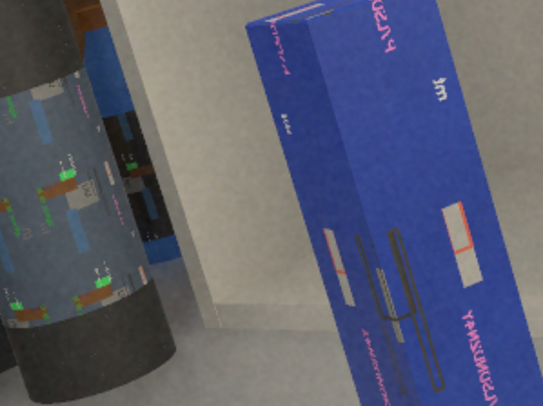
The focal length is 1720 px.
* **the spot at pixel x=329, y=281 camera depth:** 53cm
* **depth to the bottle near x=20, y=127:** 82cm
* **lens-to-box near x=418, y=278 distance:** 49cm
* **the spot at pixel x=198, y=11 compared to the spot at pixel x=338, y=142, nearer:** The spot at pixel x=338, y=142
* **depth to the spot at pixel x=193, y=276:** 90cm
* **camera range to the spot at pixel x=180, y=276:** 104cm
